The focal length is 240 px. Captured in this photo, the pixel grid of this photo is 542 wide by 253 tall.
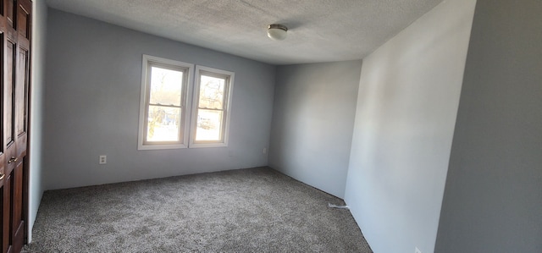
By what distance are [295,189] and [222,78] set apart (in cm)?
230

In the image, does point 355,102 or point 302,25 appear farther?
point 355,102

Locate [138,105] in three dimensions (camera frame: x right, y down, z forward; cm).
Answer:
(-188, -30, 342)

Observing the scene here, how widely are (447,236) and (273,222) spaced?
1.69m

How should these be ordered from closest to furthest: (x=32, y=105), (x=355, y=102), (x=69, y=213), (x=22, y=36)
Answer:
(x=22, y=36)
(x=32, y=105)
(x=69, y=213)
(x=355, y=102)

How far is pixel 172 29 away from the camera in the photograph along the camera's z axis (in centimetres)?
301

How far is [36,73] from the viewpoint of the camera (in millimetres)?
2123

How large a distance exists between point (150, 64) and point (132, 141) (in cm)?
114

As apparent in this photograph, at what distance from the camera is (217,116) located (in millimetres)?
4363

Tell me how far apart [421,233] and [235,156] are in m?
3.43

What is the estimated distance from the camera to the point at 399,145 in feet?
6.86

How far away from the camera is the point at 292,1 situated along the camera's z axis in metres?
1.92

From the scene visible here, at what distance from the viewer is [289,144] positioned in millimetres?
4574

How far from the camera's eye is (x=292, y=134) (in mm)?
4500

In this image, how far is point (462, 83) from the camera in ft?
4.53

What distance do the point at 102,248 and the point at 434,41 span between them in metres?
3.05

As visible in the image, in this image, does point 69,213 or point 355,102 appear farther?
point 355,102

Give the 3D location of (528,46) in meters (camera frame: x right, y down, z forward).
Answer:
(1.43, -0.44, 1.33)

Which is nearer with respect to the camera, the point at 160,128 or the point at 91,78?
the point at 91,78

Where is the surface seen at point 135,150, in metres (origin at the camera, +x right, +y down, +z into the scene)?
(-1.95, 0.34, 3.48)

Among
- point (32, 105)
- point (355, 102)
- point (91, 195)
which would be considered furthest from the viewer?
point (355, 102)

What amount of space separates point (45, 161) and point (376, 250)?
3790 millimetres

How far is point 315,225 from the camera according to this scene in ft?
8.98
